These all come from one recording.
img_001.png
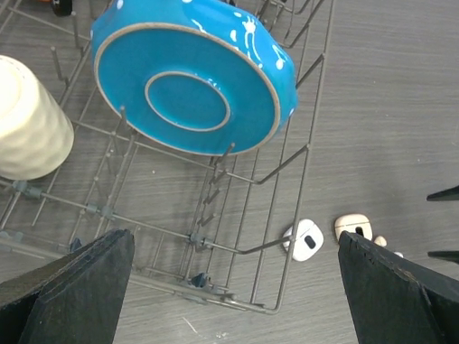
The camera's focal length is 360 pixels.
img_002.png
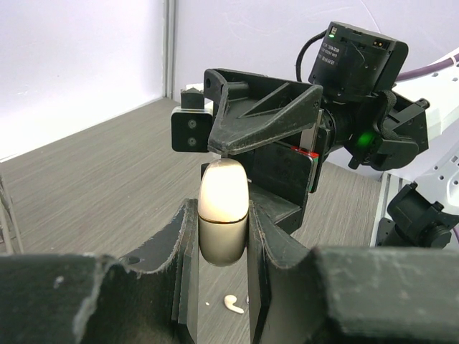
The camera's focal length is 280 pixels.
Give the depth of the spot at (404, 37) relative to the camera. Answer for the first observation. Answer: 26.3 inches
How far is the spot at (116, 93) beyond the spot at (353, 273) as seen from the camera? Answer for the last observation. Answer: 30.0 inches
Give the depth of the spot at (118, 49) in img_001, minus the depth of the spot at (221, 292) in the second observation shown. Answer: -4.6 inches
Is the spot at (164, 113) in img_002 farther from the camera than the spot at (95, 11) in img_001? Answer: Yes
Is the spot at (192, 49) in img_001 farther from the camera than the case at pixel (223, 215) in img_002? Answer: Yes
